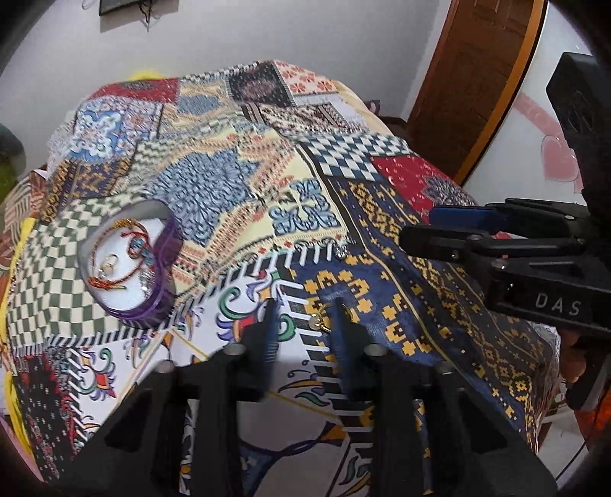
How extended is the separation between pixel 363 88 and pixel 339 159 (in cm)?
170.2

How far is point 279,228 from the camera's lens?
0.159 meters

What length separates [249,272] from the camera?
13.7cm

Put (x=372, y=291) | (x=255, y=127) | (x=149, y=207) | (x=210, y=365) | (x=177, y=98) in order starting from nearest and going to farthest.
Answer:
(x=210, y=365), (x=372, y=291), (x=149, y=207), (x=255, y=127), (x=177, y=98)

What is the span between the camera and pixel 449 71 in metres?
1.182

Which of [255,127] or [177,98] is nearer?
[255,127]

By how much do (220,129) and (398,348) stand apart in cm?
32.2

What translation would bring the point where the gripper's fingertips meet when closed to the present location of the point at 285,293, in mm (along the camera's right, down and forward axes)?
(-12, -8, 2)

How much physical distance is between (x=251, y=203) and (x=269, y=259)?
0.221ft

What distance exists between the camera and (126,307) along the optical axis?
11.6 cm

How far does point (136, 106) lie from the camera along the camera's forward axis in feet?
1.094

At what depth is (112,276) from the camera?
0.438 ft

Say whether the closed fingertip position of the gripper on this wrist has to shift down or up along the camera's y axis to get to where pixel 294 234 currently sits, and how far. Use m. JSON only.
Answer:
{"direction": "up", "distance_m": 0.043}

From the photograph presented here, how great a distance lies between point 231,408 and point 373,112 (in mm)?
1621

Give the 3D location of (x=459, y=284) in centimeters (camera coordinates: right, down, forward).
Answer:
(12.2, 3.1, 15.8)

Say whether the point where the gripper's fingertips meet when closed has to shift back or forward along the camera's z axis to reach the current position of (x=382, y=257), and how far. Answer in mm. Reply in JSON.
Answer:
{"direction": "forward", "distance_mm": 29}

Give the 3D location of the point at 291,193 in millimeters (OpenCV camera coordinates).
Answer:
(-12, -41, 179)

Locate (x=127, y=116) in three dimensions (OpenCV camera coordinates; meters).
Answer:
(-0.349, -0.253, 0.304)

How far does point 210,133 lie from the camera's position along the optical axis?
0.912 feet

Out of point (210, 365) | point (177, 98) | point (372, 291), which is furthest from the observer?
point (177, 98)

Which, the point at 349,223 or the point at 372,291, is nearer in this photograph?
the point at 372,291

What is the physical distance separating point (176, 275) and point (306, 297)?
10.8 cm

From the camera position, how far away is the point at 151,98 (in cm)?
37.6

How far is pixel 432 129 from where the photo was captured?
1549mm

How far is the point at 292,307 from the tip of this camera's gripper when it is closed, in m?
0.008

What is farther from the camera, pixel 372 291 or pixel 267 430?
pixel 372 291

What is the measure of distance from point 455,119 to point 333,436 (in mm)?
1973
